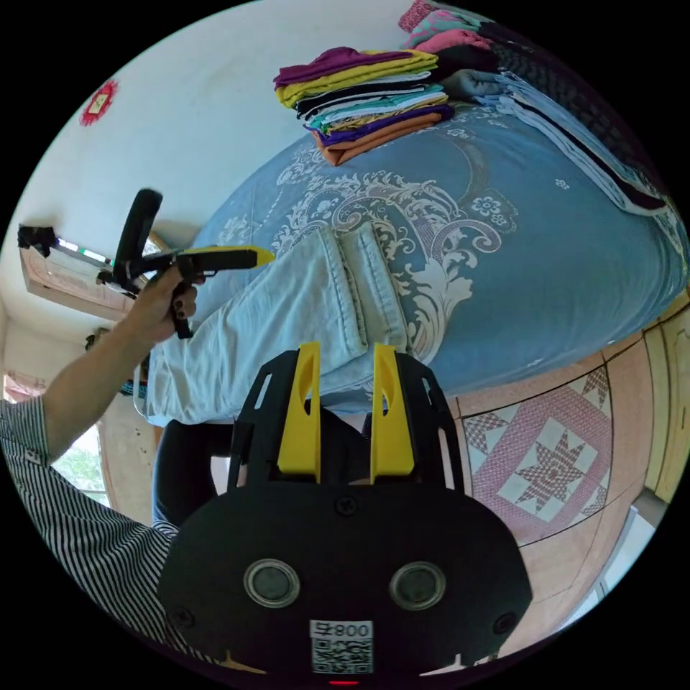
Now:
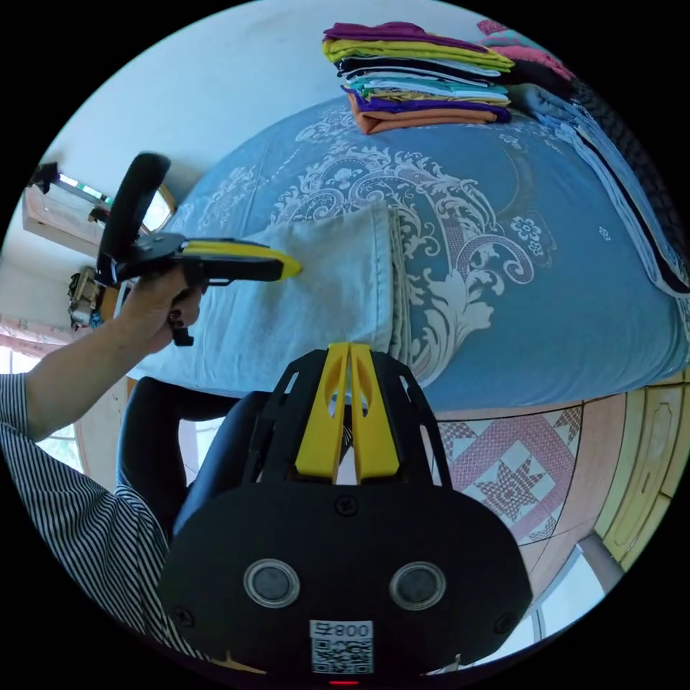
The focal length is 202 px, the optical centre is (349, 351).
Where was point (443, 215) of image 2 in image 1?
[412, 217]
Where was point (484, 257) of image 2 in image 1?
[454, 241]
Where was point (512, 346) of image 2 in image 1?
[498, 306]
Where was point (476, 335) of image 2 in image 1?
[461, 305]
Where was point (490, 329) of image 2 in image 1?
[473, 297]
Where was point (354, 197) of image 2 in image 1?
[337, 223]
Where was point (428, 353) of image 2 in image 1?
[423, 331]
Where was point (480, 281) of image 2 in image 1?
[454, 261]
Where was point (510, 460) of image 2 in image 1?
[547, 439]
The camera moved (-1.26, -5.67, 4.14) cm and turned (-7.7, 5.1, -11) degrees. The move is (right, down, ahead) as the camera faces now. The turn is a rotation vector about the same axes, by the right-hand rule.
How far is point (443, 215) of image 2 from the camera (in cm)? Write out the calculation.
In image 1: (412, 217)
Lens distortion: too large to triangulate
Estimated depth: about 30.7 cm
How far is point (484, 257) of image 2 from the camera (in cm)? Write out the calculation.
In image 1: (454, 241)
Lens distortion: too large to triangulate
Estimated depth: about 27.1 cm
